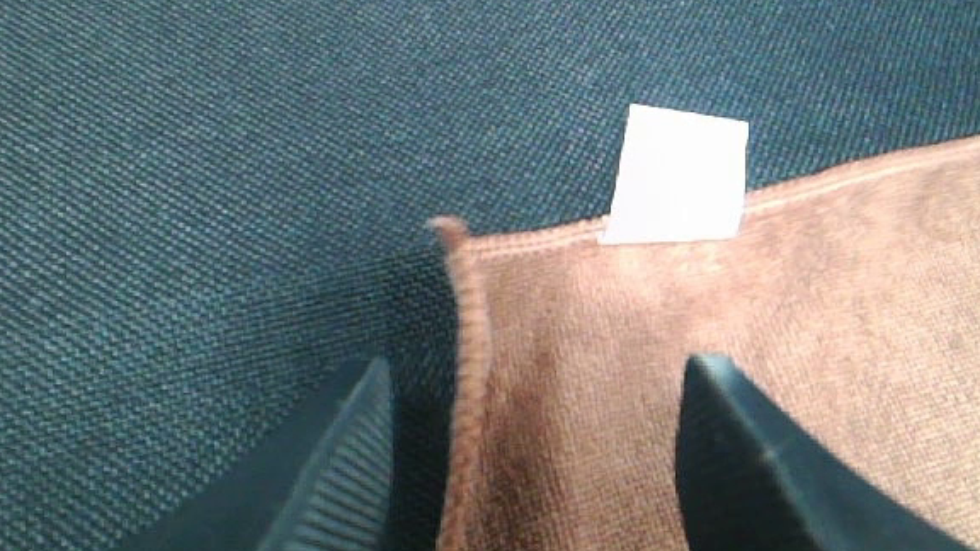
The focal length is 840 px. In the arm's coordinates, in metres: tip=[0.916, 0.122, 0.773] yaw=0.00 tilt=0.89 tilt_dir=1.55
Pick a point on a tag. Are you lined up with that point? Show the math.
Tag: pixel (678, 176)
Where the gripper would land if lowered straight down: (523, 472)
Offset right in the picture ≈ 0.033 m
Offset up in the picture ≈ 0.065 m
Picture right, in the arm's axes = (cos(yaw), sin(yaw)) = (cos(0.00), sin(0.00)) = (1.000, 0.000)
Picture up, in the arm's axes = (-sin(yaw), cos(yaw)) = (0.000, 1.000)
Move = offset right · picture right + offset up · picture up = 0.033 · (1.000, 0.000) + 0.065 · (0.000, 1.000) = (0.033, 0.065) m
New position = tip + move = (0.916, 0.122) + (0.033, 0.065) = (0.949, 0.187) m
Length of the move = √(0.033² + 0.065²) = 0.073 m
Lined up (within 0.02 m)? 0.073 ≥ 0.02, so no
